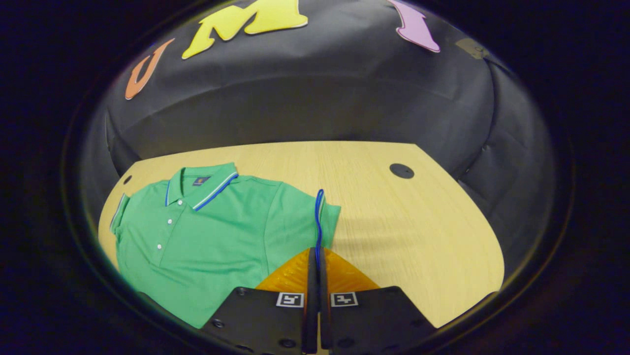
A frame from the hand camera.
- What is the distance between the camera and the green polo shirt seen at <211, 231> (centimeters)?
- Approx. 16.2 centimeters.
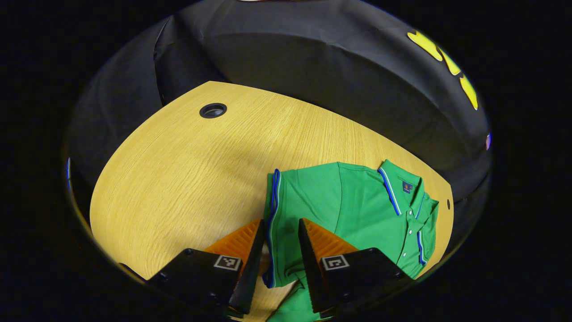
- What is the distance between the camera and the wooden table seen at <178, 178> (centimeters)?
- Approx. 13.8 centimeters.
